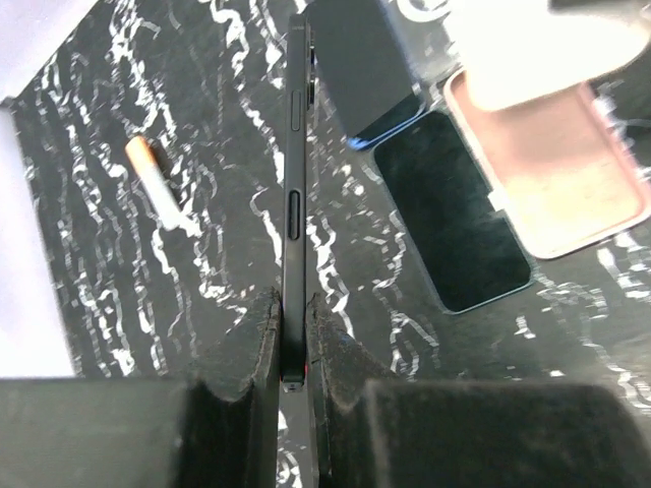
Q1. Check if the spot at (221, 366) is closer to camera than the spot at (525, 321). Reply YES or NO.
A1. YES

Q2. Tell me which of the spot at (590, 294) and the spot at (610, 41) sits nearer to the lens.
A2. spot at (610, 41)

Q3. How far does the spot at (488, 179) lie from the point of view of this shot (millimeters)? Just the number.
A3. 321

Q4. Let me know the depth of the spot at (488, 273). (Unit: millimeters) Just the number.
A4. 319

